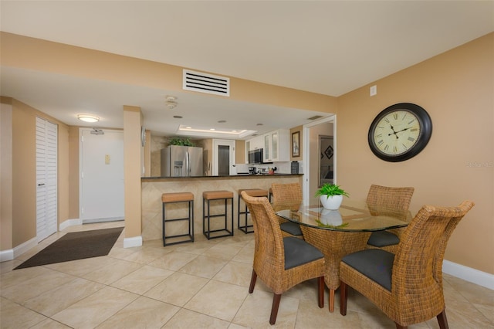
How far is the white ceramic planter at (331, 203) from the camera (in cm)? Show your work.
Endpoints: (319, 198), (343, 198)
Real size: about 23.8 cm
Size in the image = 343 - 319 = 24 px
Focal length: about 200 px
Distance from the camera = focal length * real size / size in the image = 200 * 23.8 / 24 = 198.3 cm
